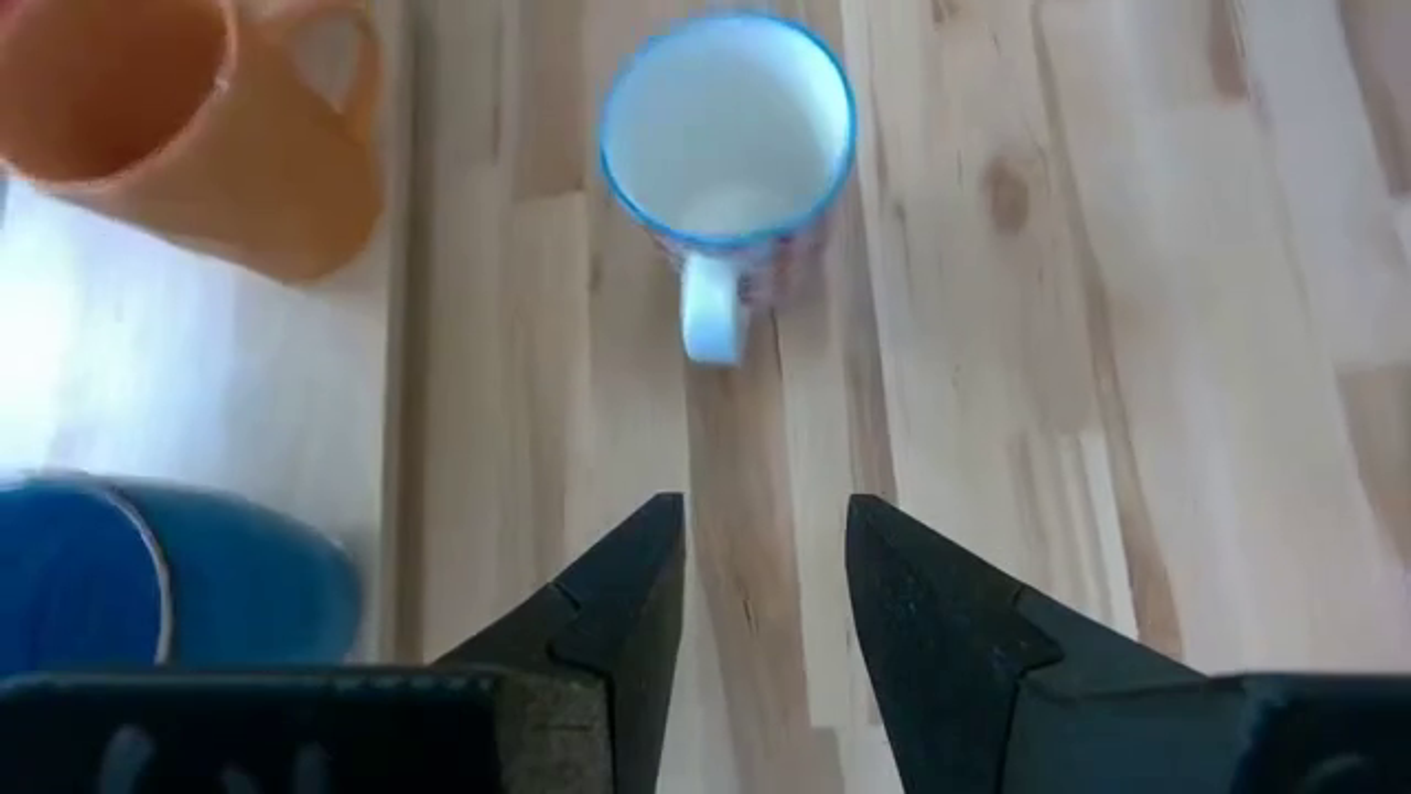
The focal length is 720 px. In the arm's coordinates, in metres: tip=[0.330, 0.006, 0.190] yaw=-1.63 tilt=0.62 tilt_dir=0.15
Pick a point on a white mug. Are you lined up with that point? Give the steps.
White mug: at (728, 142)
Spot straight below the gripper: (805, 566)
Offset right in the image ≈ -0.022 m
Offset up in the image ≈ 0.150 m
Image right, in the arm's axes = (cos(yaw), sin(yaw)) = (cos(-1.63), sin(-1.63)) = (-0.059, -0.998)
Image up, in the arm's axes = (-sin(yaw), cos(yaw)) = (0.998, -0.059)
Move = offset right * image right + offset up * image up = -0.022 * (-0.059, -0.998) + 0.150 * (0.998, -0.059) = (0.151, 0.013) m
New position = tip + move = (0.330, 0.006) + (0.151, 0.013) = (0.481, 0.019) m
Length of the move = sqrt(0.151^2 + 0.013^2) = 0.152 m
Lined up (within 0.02 m)? 0.152 >= 0.02, so no
